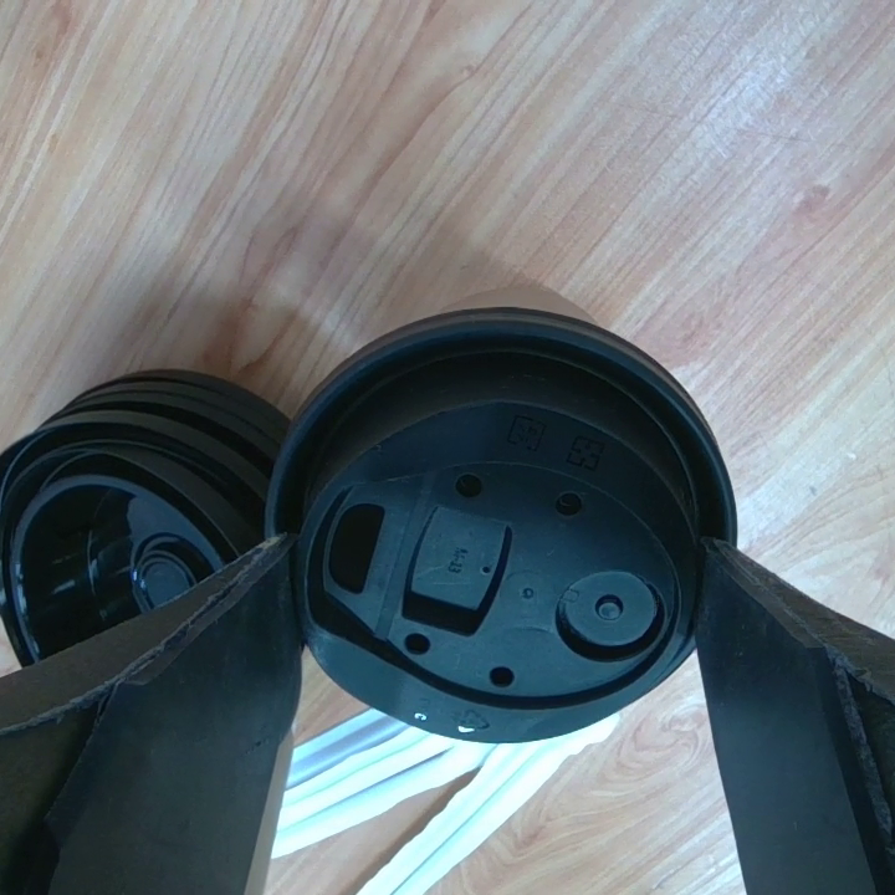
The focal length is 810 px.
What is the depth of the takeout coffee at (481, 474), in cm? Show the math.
Actual span ≈ 8.1 cm
Edge pixels: (417, 321), (587, 724)
Span in pixels = √((587 - 417)² + (724 - 321)²) = 437 px
Distance = focal length · actual span / span in pixels = 810 · 8.1 / 437 = 15.0 cm
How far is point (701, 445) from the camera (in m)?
0.142
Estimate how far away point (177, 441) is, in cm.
18.7
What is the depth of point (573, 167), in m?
0.211
